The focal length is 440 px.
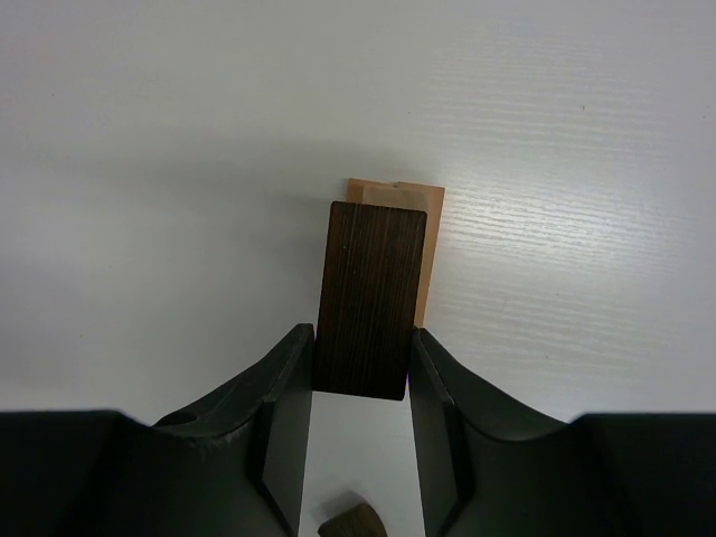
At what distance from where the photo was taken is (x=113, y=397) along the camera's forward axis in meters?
0.271

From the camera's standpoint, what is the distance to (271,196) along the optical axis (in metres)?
0.246

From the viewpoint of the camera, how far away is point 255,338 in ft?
0.845

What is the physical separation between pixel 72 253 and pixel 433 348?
24.5cm

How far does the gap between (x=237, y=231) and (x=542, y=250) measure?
169 millimetres

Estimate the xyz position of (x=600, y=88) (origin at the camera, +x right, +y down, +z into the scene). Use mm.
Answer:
(120, -95, 223)

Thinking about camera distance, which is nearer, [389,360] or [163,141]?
[389,360]

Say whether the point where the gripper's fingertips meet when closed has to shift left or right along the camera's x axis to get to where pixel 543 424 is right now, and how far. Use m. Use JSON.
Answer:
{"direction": "right", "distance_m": 0.031}

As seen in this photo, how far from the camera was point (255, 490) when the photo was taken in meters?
0.067

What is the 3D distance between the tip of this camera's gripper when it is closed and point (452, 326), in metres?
0.110

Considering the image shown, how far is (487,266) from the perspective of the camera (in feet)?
0.787

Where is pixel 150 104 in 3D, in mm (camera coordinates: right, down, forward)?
(-121, -95, 245)

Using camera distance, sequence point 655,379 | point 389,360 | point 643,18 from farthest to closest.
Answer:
point 655,379, point 643,18, point 389,360

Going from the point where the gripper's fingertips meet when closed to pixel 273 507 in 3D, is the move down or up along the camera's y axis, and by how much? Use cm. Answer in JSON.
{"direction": "down", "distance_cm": 2.1}

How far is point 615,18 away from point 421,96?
10.3 cm

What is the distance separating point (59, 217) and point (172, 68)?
11.1 cm

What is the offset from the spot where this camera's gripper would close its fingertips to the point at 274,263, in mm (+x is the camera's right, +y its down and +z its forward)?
(-49, -28, 102)

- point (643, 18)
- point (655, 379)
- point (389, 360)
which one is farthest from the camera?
point (655, 379)

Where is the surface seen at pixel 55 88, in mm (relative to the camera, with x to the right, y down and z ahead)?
(-178, -106, 249)

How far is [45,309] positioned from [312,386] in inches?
8.86

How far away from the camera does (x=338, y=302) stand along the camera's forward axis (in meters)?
0.135

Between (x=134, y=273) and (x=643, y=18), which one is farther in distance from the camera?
(x=134, y=273)

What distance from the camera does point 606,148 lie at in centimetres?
22.6

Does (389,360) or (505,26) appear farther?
(505,26)

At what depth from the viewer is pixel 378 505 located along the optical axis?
10.41 inches

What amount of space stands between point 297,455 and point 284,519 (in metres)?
0.019

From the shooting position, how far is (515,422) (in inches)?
2.71
